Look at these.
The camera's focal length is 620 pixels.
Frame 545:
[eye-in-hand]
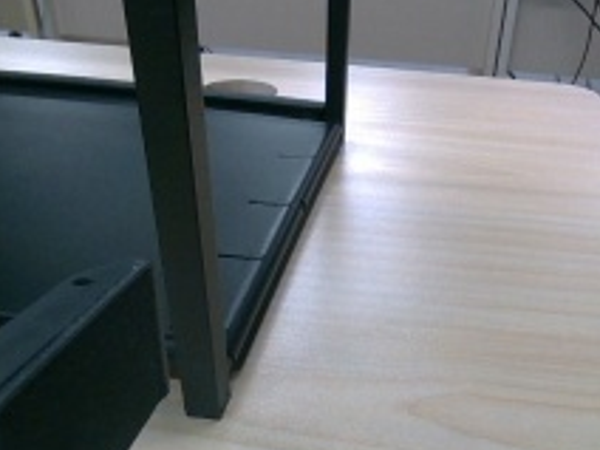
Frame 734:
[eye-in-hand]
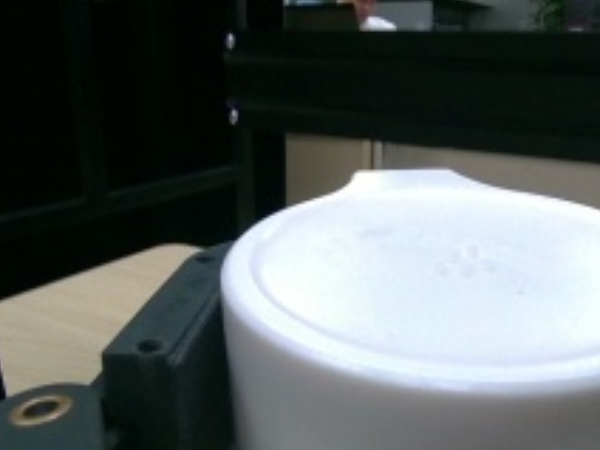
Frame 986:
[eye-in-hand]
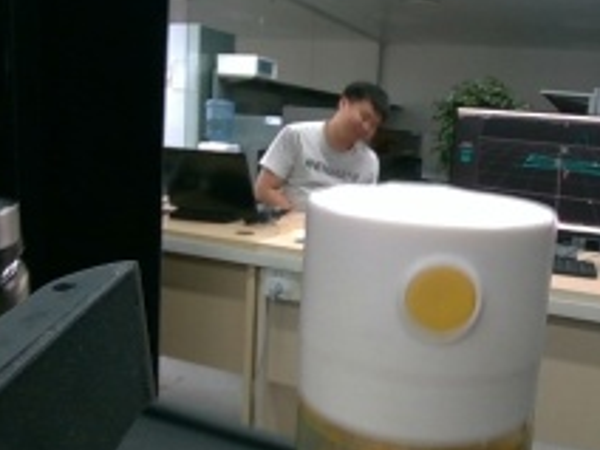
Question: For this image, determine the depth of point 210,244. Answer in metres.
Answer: Roughly 1.804m.

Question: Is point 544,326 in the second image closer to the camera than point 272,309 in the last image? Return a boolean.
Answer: True

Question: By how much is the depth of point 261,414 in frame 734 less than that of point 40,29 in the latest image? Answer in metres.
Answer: 1.340m.

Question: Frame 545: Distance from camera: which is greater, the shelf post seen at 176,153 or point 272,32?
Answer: Point 272,32.

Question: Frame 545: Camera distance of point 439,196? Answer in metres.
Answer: Roughly 0.150m.

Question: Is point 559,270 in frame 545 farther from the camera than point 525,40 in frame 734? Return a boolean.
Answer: False

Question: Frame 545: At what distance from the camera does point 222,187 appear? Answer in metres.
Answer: Roughly 0.139m.

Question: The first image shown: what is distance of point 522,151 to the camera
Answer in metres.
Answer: Roughly 0.177m.

